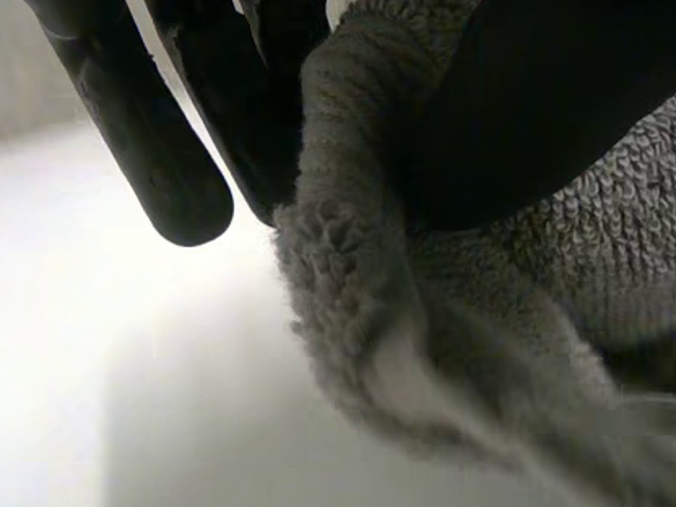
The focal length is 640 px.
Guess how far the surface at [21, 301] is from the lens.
439 millimeters
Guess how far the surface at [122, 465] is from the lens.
346 millimeters
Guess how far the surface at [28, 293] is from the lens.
444 millimeters
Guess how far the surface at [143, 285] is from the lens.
441 millimeters
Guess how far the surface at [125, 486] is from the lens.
337 millimeters
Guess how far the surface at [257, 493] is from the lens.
329 millimeters
